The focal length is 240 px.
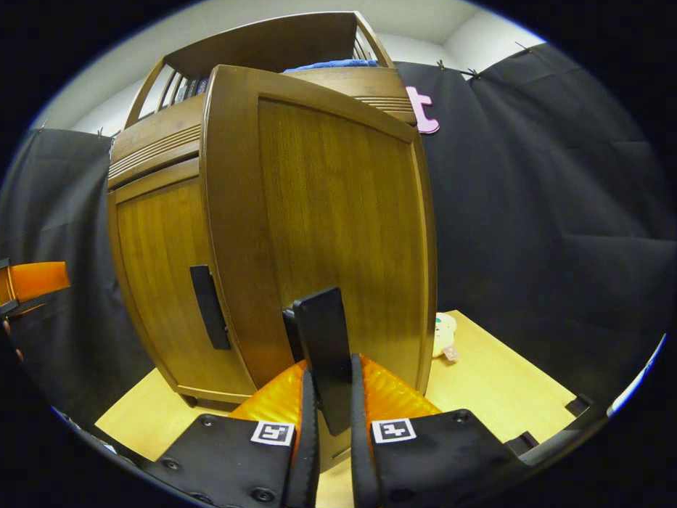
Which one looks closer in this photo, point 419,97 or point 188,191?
point 188,191

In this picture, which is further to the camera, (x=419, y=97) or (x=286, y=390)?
(x=419, y=97)

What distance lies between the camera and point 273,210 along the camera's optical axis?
0.493 feet

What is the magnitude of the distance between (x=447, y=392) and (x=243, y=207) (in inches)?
25.51

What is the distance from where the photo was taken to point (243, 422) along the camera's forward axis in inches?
2.58

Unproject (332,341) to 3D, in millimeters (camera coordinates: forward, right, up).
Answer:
(130, -3, -59)

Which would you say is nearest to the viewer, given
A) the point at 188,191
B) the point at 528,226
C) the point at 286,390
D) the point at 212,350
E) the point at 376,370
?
the point at 286,390

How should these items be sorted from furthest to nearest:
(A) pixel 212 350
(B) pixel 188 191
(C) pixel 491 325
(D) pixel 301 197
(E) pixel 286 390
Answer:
(C) pixel 491 325 → (A) pixel 212 350 → (B) pixel 188 191 → (D) pixel 301 197 → (E) pixel 286 390

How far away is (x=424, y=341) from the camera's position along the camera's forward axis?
349mm

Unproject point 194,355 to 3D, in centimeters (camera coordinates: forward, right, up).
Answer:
(35.1, -28.2, -22.7)

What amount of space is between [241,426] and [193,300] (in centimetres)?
33.4

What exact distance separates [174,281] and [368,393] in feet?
1.201

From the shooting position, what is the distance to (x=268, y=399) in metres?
0.091

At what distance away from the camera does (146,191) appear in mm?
284

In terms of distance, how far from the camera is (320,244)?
0.180 metres

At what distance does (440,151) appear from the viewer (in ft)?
2.930

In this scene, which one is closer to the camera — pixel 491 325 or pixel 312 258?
pixel 312 258

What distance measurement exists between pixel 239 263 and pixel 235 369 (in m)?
0.360

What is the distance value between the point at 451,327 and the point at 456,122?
1061 millimetres

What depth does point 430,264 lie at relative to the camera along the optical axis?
12.98 inches

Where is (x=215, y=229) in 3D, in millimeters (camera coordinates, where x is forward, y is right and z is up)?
(117, -69, 16)

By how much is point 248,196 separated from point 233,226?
0.024 m

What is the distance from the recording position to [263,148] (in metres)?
0.140
